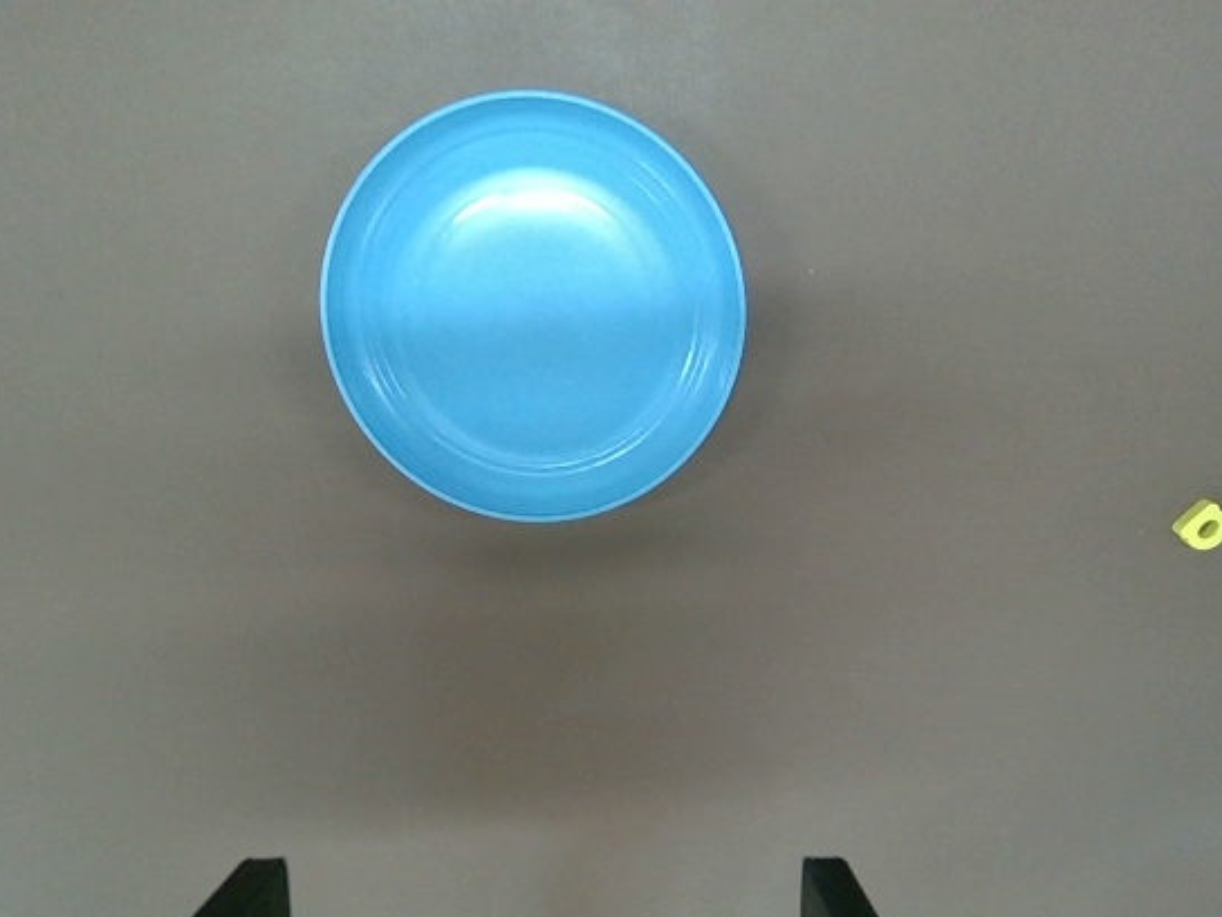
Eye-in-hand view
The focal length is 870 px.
From the image, the width of the blue plate is estimated at 20cm.
The z-distance from the camera to the blue plate is 42cm.
